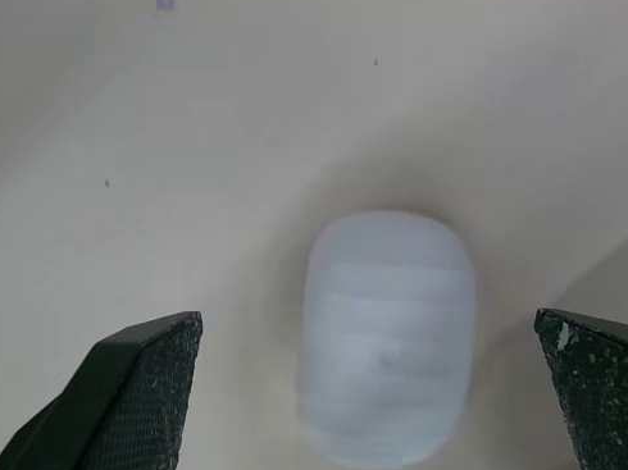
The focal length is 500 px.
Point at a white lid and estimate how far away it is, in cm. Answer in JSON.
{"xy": [387, 355], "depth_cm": 11.7}
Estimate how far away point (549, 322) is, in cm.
9.8
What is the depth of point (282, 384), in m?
0.120
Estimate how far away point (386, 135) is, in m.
0.120
